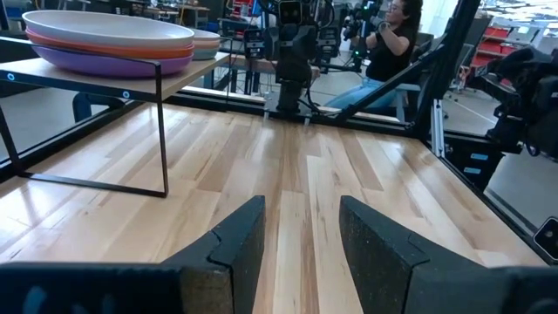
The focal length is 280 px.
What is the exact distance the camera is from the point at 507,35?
3.408 meters

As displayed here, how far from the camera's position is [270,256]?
0.319 metres

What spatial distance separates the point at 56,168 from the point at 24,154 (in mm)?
43

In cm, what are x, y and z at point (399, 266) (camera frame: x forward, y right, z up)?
(6.4, 2.7, -2.4)

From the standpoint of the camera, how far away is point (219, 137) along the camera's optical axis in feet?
1.958

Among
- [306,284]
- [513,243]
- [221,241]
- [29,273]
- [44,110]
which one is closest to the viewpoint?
[29,273]

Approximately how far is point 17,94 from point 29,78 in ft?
12.174

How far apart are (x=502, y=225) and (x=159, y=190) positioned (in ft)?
1.724

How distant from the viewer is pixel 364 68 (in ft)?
6.381

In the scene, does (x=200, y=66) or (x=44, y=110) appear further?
(x=44, y=110)

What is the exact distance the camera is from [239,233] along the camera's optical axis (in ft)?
0.238

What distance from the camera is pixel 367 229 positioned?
3.14 inches

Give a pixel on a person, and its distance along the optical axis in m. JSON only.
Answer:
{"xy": [393, 35], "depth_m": 1.761}

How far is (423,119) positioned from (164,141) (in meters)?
0.677

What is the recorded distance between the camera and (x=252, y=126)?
0.684 m

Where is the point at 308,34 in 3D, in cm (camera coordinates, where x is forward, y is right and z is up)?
(52.0, 5.1, 23.1)

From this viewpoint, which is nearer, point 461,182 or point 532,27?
point 461,182

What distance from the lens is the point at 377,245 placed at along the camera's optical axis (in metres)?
0.075
